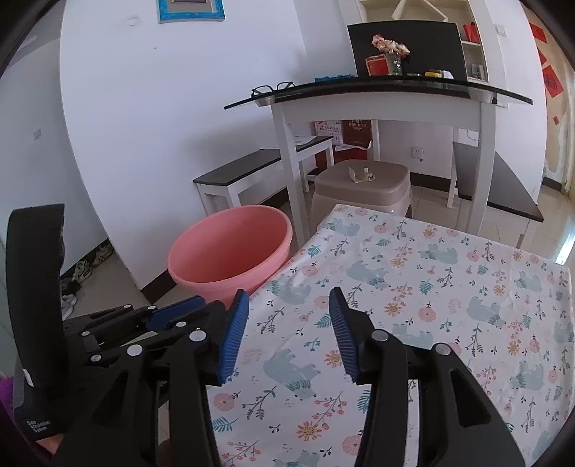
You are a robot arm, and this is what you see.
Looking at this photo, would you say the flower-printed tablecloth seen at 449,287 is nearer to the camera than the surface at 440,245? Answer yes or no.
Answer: yes
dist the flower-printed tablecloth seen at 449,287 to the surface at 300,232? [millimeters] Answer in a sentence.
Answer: It comes to 637 mm.
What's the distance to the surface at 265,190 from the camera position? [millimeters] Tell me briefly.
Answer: Depth: 1476 mm.
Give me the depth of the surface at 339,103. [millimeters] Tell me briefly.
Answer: Depth: 487 mm.
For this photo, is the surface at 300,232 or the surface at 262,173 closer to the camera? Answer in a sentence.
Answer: The surface at 300,232 is nearer.
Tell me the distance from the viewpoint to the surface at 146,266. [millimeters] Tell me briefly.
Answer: Close to 918 mm.
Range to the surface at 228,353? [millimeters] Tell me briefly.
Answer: Approximately 76 mm.
